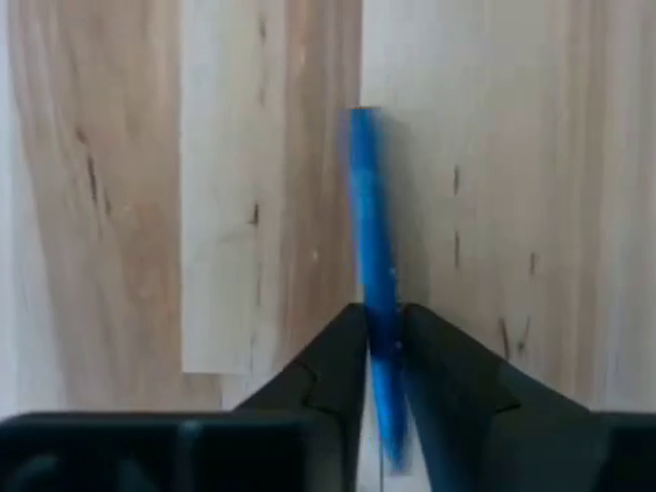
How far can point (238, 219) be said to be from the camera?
103mm

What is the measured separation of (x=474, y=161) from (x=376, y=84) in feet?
0.091

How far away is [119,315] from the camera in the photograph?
108 millimetres

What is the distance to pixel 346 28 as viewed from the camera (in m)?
0.097

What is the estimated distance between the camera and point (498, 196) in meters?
0.097

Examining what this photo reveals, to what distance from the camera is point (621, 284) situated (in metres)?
0.096

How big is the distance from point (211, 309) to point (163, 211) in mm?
25

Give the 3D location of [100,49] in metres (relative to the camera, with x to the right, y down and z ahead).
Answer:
(-0.051, -0.044, 0.102)

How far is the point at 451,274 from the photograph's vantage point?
3.92 inches

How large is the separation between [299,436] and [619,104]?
0.099m

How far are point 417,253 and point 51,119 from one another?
0.293 feet

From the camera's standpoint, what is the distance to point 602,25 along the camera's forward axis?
0.300 feet

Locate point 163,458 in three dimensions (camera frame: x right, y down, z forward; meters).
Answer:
(-0.013, 0.017, 0.035)

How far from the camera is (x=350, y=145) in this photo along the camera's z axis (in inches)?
3.84

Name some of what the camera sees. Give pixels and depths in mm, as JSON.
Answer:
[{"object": "blue pen", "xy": [372, 260], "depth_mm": 94}]
